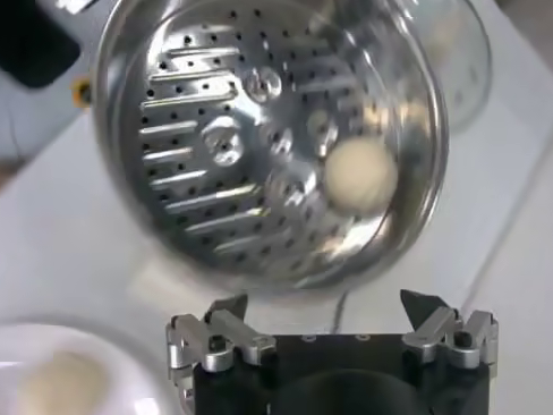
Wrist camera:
Estimate, in the real 3D scene, the distance from pixel (222,191) to pixel (8,172).
Options: 48.8 cm | 102.5 cm
102.5 cm
Estimate, in the real 3D scene, the distance from pixel (37,256) to pixel (61,164).
Options: 44.1 cm | 27.6 cm | 10.8 cm | 17.2 cm
10.8 cm
Estimate, in the real 3D scene, the distance from pixel (393,308) to pixel (171,174).
Options: 38.3 cm | 26.9 cm
38.3 cm
From the camera's point of view, which is nearer: pixel (393,308) or pixel (8,172)?
Options: pixel (393,308) | pixel (8,172)
pixel (393,308)
Which of these two is further from the camera: pixel (222,191), pixel (61,164)?
Options: pixel (222,191) | pixel (61,164)
pixel (61,164)
Pixel (37,256) and pixel (167,203): which of them is farther from the lens?
Options: pixel (37,256) | pixel (167,203)
pixel (37,256)
What's the depth to pixel (171,174)?
Options: 10.2 cm | 5.6 cm | 34.1 cm | 18.6 cm
34.1 cm
